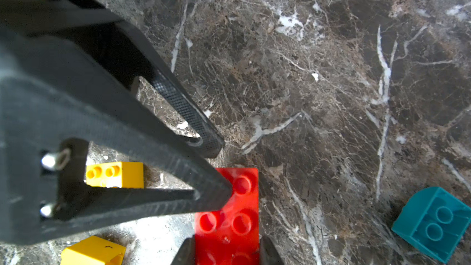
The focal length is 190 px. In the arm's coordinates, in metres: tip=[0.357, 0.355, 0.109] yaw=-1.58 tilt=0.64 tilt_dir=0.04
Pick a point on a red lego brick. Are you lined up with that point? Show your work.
Red lego brick: pixel (227, 229)
Going straight down, the gripper lands at: (224, 246)
Error right in the picture ~ 0.002 m
Error up in the picture ~ 0.011 m
Picture right, in the arm's axes = (cos(yaw), sin(yaw)) = (cos(-1.58), sin(-1.58)) = (-0.009, -1.000)
Picture up, in the arm's axes = (-sin(yaw), cos(yaw)) = (1.000, -0.009)
Move = error right * picture right + error up * picture up = 0.002 * (-0.009, -1.000) + 0.011 * (1.000, -0.009) = (0.011, -0.002) m
Goal = tip + move = (0.357, 0.355) + (0.011, -0.002) = (0.368, 0.353) m
Distance to move = sqrt(0.011**2 + (-0.002)**2) = 0.011 m
Lined up (within 0.02 m)? 0.011 < 0.02, so yes
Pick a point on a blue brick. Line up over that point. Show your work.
Blue brick: pixel (435, 218)
Going straight down, the gripper lands at: (224, 246)
Error right in the picture ~ 0.174 m
Error up in the picture ~ 0.003 m
Picture right, in the arm's axes = (cos(yaw), sin(yaw)) = (cos(-1.58), sin(-1.58)) = (-0.009, -1.000)
Picture up, in the arm's axes = (-sin(yaw), cos(yaw)) = (1.000, -0.009)
Move = error right * picture right + error up * picture up = 0.174 * (-0.009, -1.000) + 0.003 * (1.000, -0.009) = (0.001, -0.174) m
Goal = tip + move = (0.357, 0.355) + (0.001, -0.174) = (0.358, 0.181) m
Distance to move = sqrt(0.001**2 + (-0.174)**2) = 0.174 m
Lined up already (within 0.02 m)? 0.174 >= 0.02, so no
